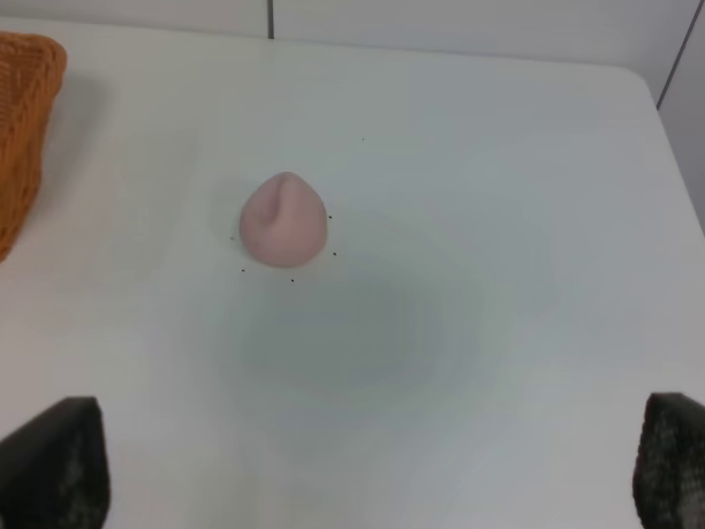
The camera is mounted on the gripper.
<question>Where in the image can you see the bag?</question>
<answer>no bag in view</answer>
<question>Does this frame include the basket?</question>
<answer>yep</answer>
<question>farther from camera: the spot at (x=439, y=485) or the peach?</question>
<answer>the peach</answer>
